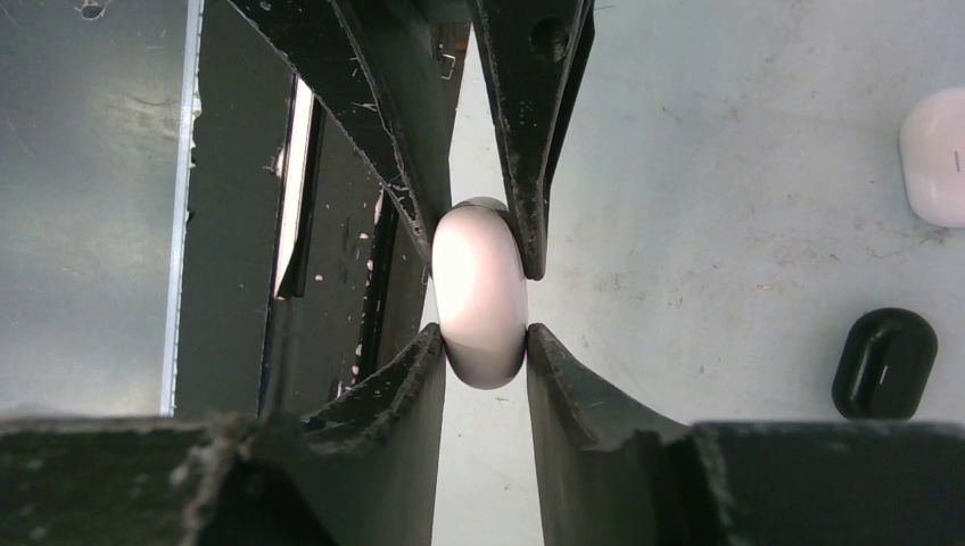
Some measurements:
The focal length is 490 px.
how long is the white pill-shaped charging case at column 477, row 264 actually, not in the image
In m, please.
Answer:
0.053 meters.
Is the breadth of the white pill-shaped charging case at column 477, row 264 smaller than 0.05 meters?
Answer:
Yes.
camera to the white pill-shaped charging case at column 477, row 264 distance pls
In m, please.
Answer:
0.129 meters.
